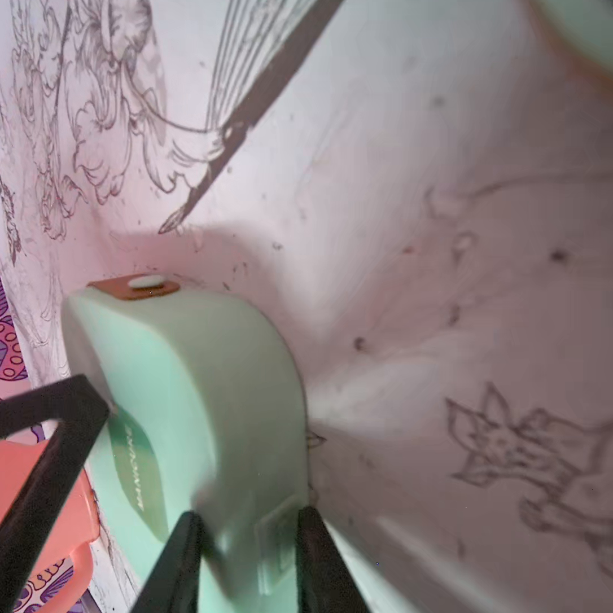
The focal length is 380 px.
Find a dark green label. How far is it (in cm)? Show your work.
Pixel: (131, 448)
Opposite edges: (126, 412), (149, 528)
Apparent span = sqrt((149 - 126)^2 + (528 - 412)^2) = 118 px
Physical span ≈ 3.8 cm
Distance = focal length * physical span / apparent span = 380 * 3.8 / 118 = 12.2 cm
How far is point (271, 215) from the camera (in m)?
0.090
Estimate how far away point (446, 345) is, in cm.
6.5
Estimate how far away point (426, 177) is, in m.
0.062
